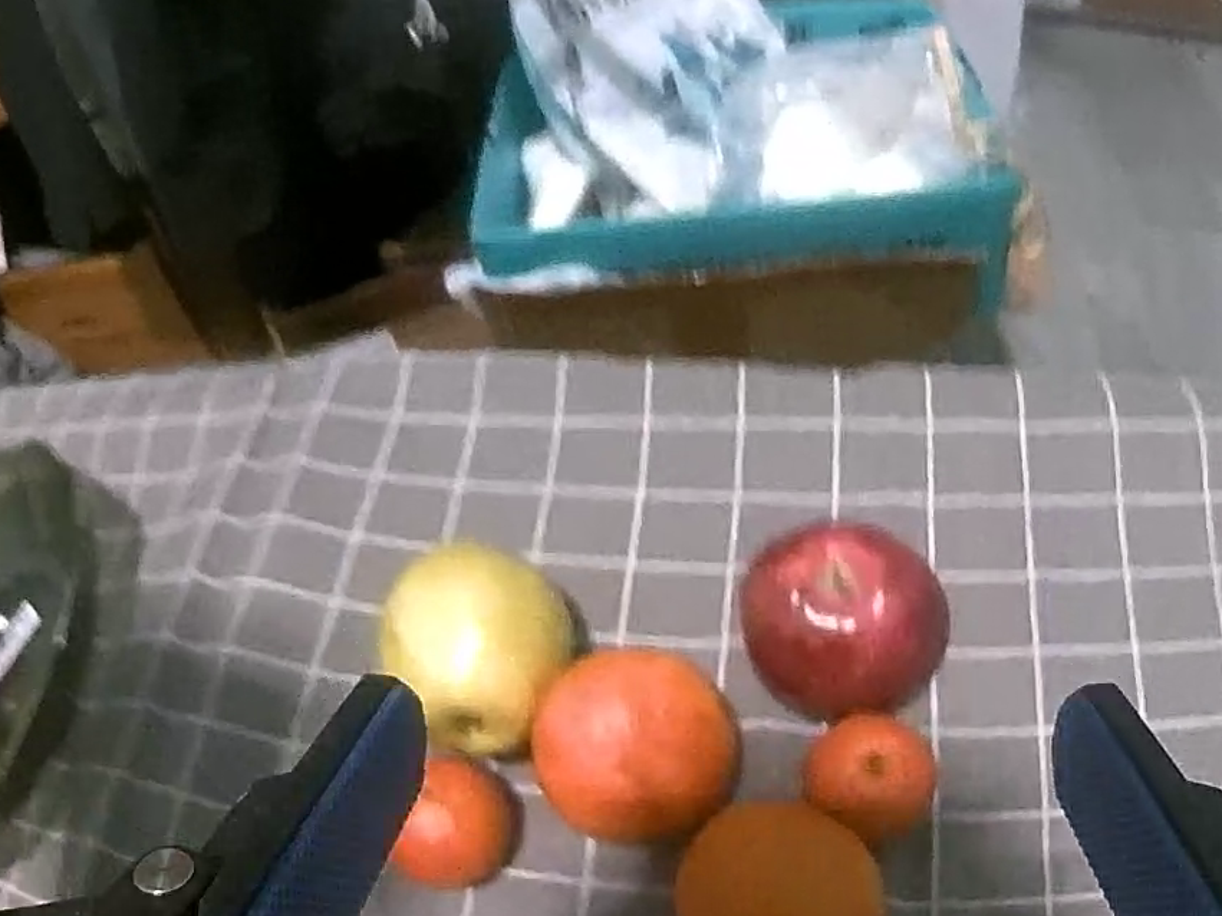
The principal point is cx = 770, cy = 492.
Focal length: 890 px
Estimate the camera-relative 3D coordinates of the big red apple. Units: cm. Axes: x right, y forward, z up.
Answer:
3.4, 27.7, -5.1
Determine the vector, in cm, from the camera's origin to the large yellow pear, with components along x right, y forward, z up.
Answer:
-8.4, 27.4, -5.5
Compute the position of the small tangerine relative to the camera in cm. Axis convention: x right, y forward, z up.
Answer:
4.1, 26.1, -9.9
